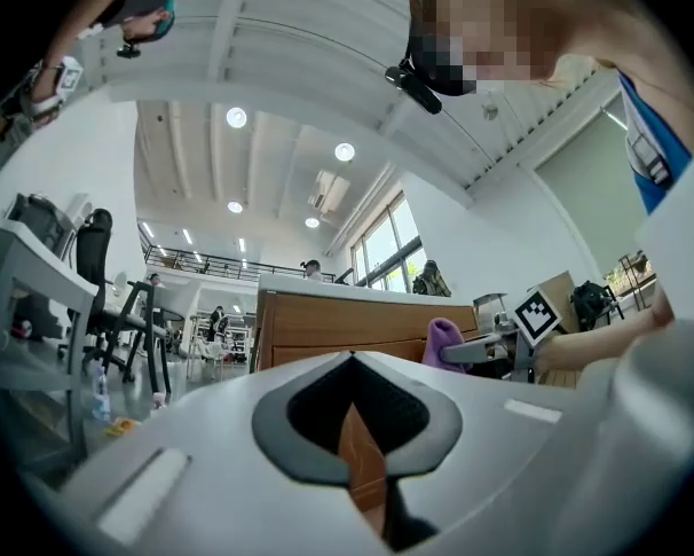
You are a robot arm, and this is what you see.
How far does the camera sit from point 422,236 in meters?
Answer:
about 3.48 m
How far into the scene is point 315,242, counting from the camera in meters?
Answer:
about 7.29 m
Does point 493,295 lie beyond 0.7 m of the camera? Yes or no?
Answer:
yes
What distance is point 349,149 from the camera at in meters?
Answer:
about 3.62 m
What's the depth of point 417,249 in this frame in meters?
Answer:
about 4.05 m
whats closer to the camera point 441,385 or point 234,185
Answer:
point 441,385
